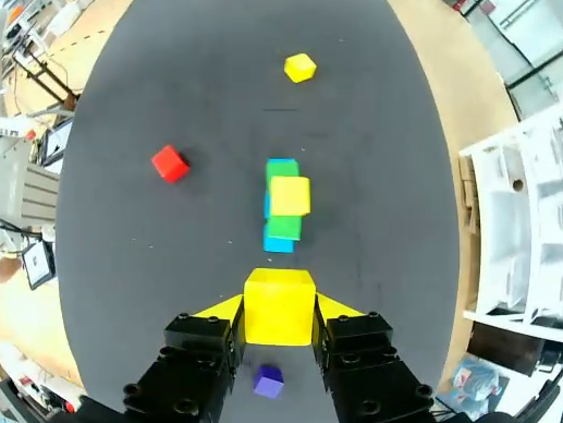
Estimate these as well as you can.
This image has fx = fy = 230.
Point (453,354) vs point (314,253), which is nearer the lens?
Point (314,253).
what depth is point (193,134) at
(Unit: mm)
Around 280 millimetres.
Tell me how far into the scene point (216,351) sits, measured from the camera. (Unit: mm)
Around 66 millimetres.
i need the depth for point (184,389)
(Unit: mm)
Around 47 millimetres.
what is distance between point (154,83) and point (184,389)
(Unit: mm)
Around 384 millimetres.
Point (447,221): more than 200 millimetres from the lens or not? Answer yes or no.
Yes.
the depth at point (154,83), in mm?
Around 280 millimetres.
